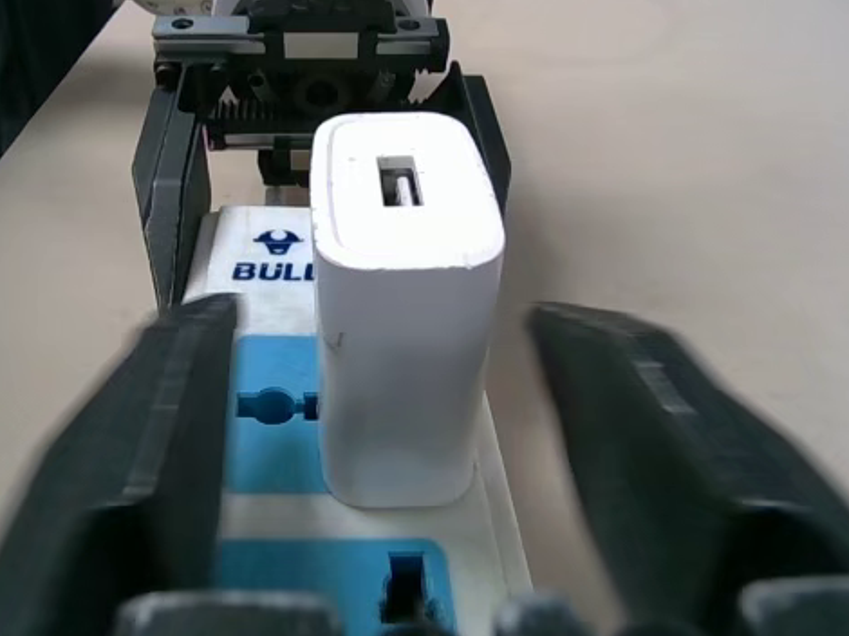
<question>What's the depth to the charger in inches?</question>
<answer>3.5</answer>
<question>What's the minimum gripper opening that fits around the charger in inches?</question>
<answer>0.9</answer>
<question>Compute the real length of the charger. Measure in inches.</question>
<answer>2.4</answer>
